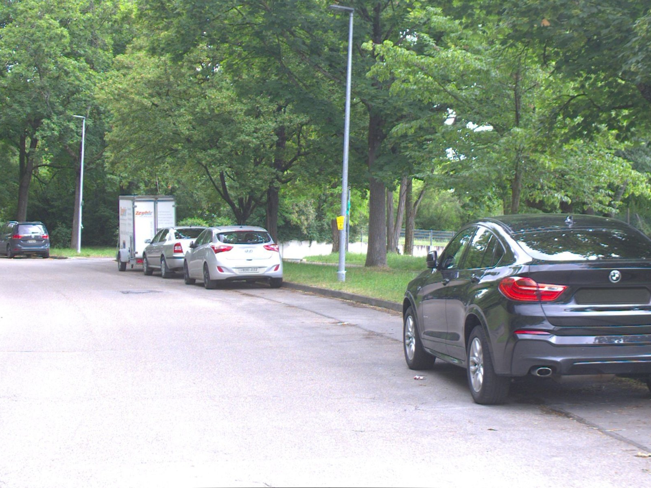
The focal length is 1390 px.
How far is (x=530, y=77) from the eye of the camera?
23913mm

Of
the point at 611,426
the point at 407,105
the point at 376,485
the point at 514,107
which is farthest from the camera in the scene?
the point at 407,105

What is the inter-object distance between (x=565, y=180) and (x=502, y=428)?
1385 centimetres

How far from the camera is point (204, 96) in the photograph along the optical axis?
51.4m

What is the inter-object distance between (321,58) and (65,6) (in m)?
28.7

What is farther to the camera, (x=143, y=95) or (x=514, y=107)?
(x=143, y=95)

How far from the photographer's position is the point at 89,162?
66.4 m

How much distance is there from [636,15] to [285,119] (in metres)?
26.6

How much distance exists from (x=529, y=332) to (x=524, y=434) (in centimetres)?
107

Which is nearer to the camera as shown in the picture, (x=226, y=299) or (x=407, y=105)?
(x=226, y=299)

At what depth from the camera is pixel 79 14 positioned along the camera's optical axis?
61333mm

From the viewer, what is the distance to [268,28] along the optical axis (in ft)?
129

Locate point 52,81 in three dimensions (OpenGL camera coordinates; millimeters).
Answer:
(-12214, 7249, -62182)

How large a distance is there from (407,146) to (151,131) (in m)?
15.4

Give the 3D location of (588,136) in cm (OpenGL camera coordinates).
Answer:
(402, 165, -2140)

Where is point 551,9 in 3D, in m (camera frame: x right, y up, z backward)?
(2.49, 2.58, -15.43)

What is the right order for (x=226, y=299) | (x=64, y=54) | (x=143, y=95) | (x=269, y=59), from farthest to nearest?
1. (x=64, y=54)
2. (x=143, y=95)
3. (x=269, y=59)
4. (x=226, y=299)

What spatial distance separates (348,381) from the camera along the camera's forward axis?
14.0 metres

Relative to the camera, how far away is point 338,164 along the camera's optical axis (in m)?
42.7

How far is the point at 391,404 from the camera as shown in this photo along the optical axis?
12.2 metres

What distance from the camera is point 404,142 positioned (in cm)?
3078

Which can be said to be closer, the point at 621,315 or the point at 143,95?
the point at 621,315

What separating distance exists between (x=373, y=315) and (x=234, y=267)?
28.8ft
